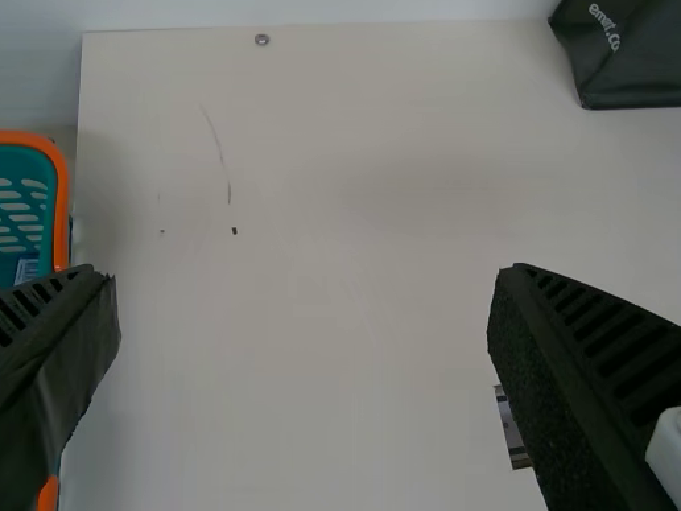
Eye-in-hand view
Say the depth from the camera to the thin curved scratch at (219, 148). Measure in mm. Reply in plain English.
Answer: About 454 mm from the camera.
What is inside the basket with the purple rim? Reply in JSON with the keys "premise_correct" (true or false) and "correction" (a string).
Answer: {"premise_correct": false, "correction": "The basket's rim is orange, not purple, and only part of the basket is in view, so its full contents can't be seen."}
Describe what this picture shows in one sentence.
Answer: Two dark ribbed gripper fingers reach over a mostly bare, pale tabletop, with a teal and orange basket at the left edge and a dark item with white lettering in the top right corner.
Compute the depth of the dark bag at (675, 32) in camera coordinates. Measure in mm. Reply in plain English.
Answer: Estimated at 452 mm.
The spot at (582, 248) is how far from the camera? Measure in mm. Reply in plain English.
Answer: It's about 460 mm away.
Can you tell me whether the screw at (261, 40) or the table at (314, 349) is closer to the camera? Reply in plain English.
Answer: Closer: the table
